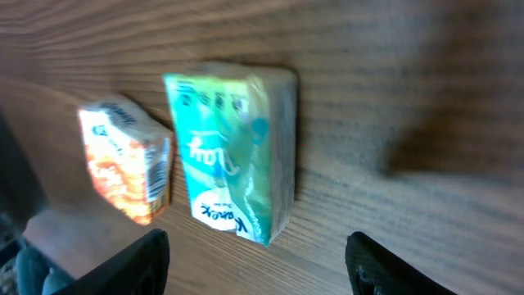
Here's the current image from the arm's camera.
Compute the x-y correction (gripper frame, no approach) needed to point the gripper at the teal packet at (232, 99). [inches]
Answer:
Left by 0.4 inches; up by 1.9 inches.
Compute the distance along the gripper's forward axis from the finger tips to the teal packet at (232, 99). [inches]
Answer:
Approx. 0.8 inches.
